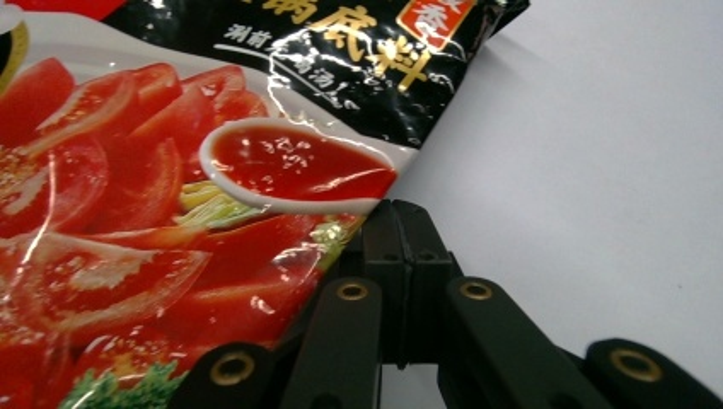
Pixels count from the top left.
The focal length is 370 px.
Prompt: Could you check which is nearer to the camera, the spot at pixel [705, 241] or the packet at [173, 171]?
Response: the packet at [173, 171]

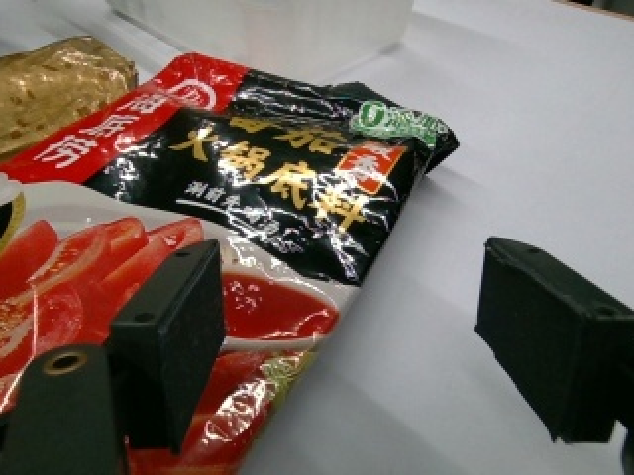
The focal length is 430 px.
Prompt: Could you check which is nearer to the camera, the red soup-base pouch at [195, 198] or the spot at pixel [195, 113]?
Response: the red soup-base pouch at [195, 198]

